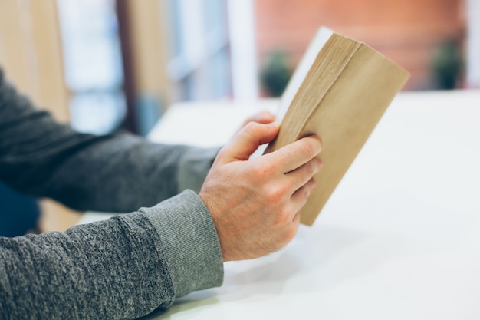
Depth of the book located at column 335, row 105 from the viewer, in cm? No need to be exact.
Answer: around 69 cm
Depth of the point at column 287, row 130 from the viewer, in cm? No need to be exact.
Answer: around 71 cm
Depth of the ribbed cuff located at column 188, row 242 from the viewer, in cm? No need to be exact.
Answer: around 67 cm
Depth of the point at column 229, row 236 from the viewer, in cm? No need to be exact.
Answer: around 69 cm
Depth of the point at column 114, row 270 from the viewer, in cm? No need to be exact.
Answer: around 65 cm
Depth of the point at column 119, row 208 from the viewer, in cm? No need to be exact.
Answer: around 92 cm
